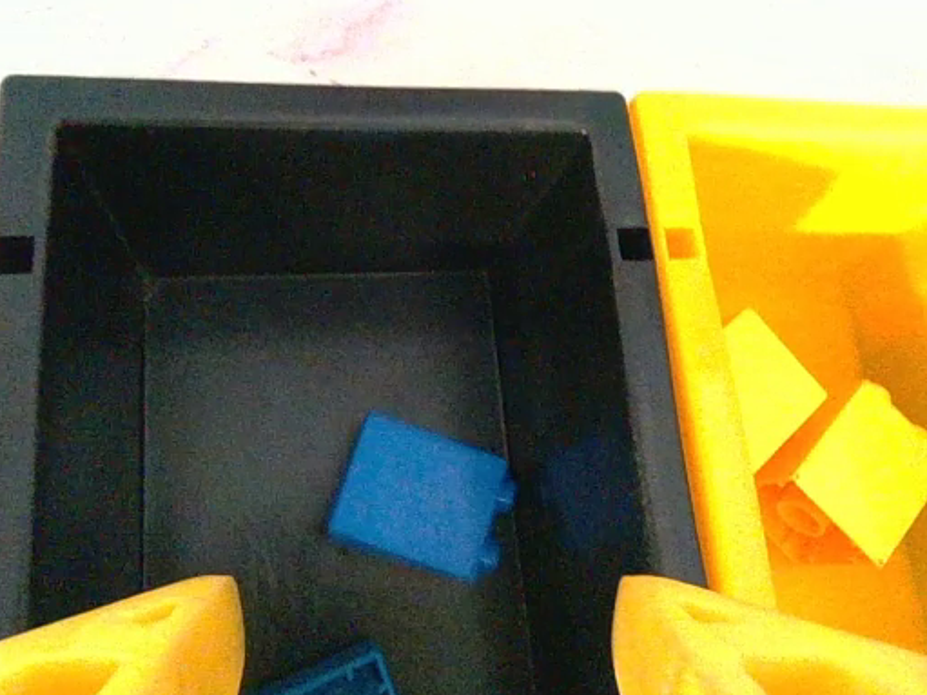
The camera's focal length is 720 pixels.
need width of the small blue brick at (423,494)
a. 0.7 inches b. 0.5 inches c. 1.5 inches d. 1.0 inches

c

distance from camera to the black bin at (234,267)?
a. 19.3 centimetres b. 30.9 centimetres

a

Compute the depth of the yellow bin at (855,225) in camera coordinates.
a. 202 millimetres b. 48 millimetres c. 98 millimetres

a

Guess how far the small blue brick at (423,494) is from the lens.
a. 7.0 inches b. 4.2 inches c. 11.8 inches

a

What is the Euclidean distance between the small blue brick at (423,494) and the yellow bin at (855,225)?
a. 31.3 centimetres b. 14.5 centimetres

b

